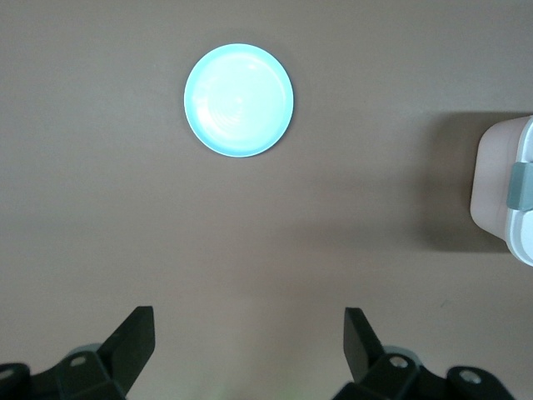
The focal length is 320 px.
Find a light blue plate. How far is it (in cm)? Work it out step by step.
Position in the image: (239, 96)
Edge pixels: (199, 61), (277, 139)
Apparent size = √((277 - 199)² + (139 - 61)²) = 110 px
Actual size ≈ 18.3 cm
Distance = focal length · actual size / apparent size = 320 · 18.3 / 110 = 53.2 cm
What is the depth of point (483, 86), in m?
0.553
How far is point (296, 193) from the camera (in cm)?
59.0
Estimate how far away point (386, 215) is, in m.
0.597
